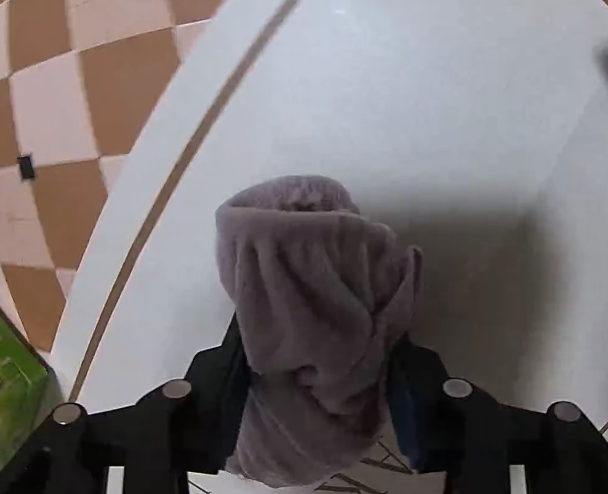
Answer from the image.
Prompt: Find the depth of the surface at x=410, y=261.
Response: 9 cm

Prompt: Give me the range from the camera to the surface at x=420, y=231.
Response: 8 cm

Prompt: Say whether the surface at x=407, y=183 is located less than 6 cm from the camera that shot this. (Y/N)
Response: N

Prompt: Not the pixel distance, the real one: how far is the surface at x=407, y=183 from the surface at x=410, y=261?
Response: 2 cm

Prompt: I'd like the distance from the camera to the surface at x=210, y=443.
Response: 7 cm

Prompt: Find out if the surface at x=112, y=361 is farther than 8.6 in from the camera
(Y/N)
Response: N

